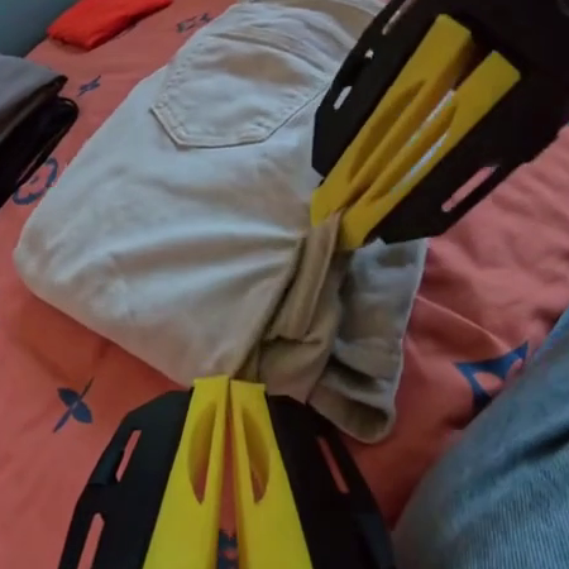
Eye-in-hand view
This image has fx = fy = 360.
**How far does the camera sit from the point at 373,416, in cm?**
I'd estimate 17.1 cm.

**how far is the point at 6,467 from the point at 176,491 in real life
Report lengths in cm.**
22.5 cm or so.

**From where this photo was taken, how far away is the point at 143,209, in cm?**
Somewhere near 21.1 cm.

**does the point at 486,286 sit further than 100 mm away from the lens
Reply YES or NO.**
YES

